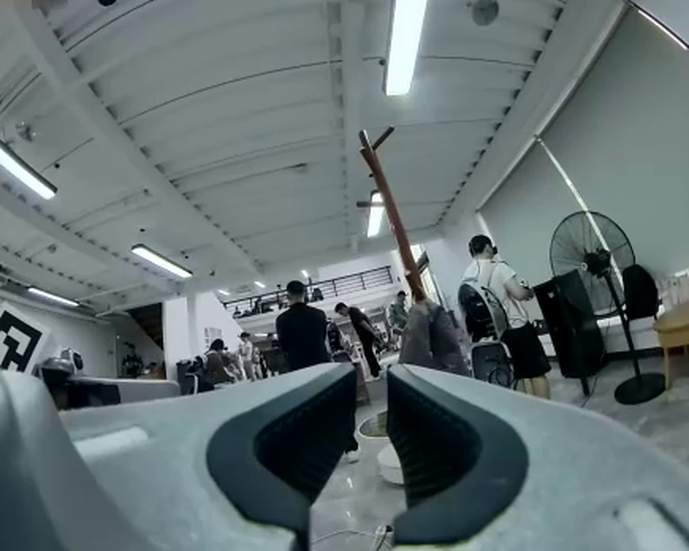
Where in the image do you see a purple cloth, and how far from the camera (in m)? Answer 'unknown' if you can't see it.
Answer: unknown
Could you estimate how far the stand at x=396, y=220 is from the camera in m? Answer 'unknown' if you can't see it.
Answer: 0.64
